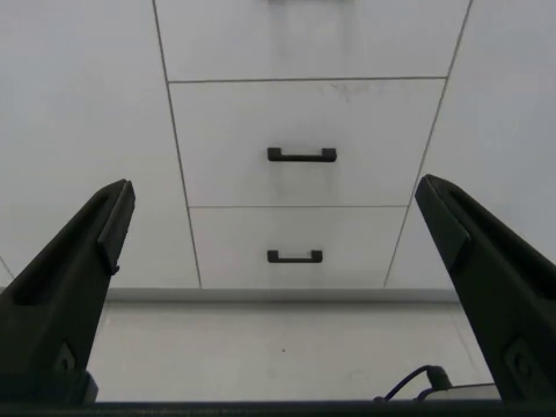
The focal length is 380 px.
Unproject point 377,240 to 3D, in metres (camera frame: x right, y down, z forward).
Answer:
(0.180, 0.059, 0.716)

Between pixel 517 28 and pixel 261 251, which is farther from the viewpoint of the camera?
pixel 261 251

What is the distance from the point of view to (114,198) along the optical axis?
0.374 ft

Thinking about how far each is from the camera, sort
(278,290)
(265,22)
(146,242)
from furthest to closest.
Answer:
(278,290) → (146,242) → (265,22)

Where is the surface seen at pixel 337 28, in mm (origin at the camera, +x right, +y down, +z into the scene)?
(74, -225, 486)

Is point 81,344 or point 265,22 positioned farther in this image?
point 265,22

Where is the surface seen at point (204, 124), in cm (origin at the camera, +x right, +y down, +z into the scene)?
(-10.9, -12.3, 55.7)

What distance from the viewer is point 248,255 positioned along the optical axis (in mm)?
726

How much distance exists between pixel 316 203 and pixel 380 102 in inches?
7.56

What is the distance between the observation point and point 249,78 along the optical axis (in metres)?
0.518

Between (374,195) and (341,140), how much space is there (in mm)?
123

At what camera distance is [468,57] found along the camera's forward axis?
51.8 centimetres

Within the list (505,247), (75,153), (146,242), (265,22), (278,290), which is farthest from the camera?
(278,290)

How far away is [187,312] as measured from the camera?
858mm

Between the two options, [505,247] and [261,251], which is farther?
[261,251]

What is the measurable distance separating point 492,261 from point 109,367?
0.837 m

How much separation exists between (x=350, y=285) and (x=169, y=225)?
0.384 m

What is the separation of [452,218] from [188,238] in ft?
2.043

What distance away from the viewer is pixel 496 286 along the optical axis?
9.5 centimetres

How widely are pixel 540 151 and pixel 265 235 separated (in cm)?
45.3

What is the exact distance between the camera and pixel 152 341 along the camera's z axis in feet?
2.636

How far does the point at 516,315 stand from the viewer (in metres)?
0.088

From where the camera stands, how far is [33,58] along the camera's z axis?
493mm
